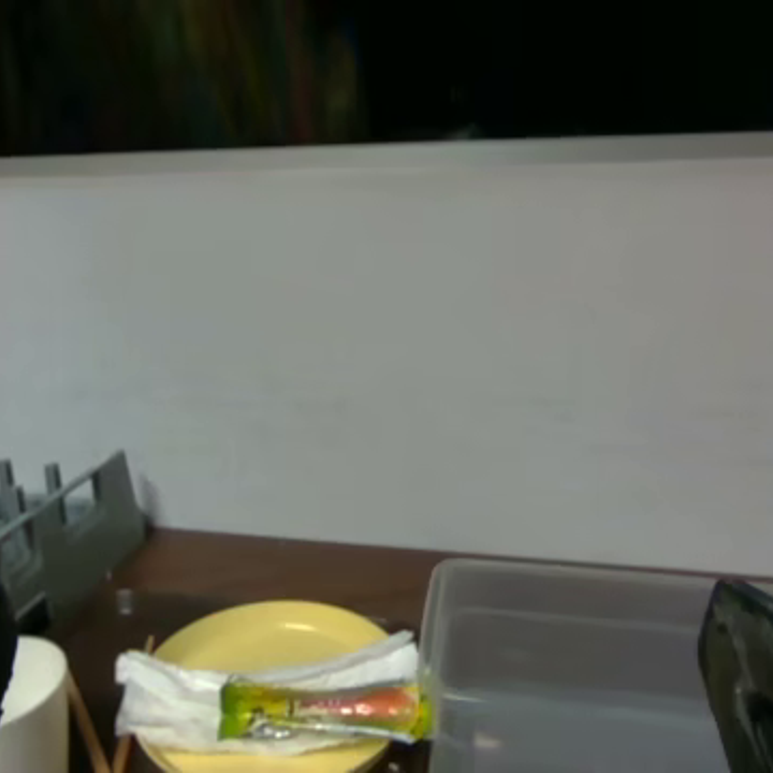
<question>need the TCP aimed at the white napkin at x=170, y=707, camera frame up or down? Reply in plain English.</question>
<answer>Down in the wrist-cam view.</answer>
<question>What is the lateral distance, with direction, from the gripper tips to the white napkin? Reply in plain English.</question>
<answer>Around 11.4 centimetres left.</answer>
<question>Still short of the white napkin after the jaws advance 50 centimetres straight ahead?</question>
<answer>No</answer>
